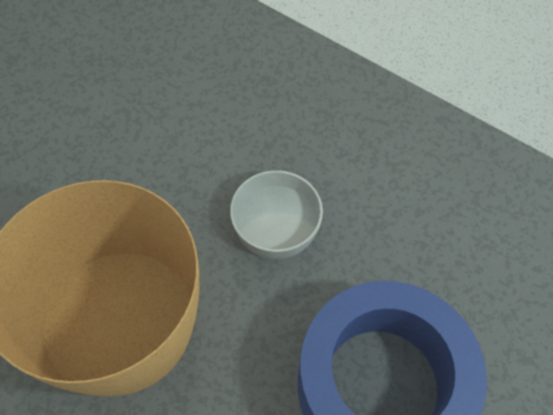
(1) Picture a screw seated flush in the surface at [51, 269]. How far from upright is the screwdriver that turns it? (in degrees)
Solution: 79
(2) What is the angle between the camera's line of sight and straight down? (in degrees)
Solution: 29
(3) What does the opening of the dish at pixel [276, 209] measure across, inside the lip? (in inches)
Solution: 2.6
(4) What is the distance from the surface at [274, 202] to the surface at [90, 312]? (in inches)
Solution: 6.3
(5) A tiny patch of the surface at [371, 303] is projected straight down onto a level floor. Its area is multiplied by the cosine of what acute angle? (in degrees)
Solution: 0
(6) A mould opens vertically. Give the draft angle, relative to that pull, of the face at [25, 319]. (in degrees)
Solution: 10
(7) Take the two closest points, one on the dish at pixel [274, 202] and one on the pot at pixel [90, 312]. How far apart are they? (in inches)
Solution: 1.8
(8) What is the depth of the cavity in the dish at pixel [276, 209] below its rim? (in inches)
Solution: 0.7
